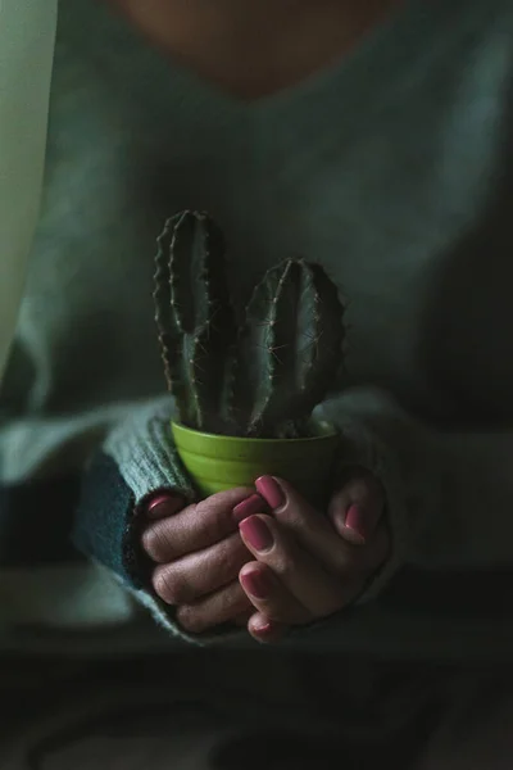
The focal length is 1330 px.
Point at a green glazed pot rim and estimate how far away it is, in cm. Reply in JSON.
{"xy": [223, 439], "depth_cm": 64.1}
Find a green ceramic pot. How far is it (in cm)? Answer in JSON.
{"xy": [258, 460], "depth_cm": 63.9}
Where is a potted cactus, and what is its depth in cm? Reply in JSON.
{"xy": [246, 363], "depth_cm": 67.5}
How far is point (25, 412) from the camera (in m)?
0.829
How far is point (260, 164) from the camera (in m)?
0.839
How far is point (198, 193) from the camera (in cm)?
83.3
